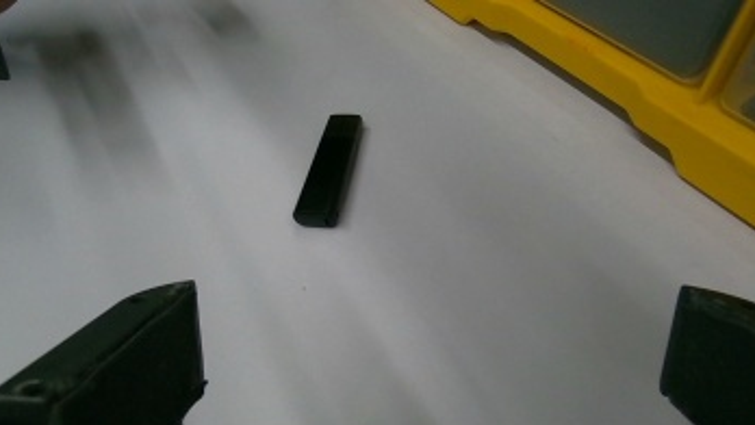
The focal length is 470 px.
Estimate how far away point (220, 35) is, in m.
0.289
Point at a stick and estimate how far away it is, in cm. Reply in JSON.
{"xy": [328, 170], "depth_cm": 20.4}
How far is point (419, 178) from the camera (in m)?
0.206
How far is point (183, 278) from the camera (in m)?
0.193
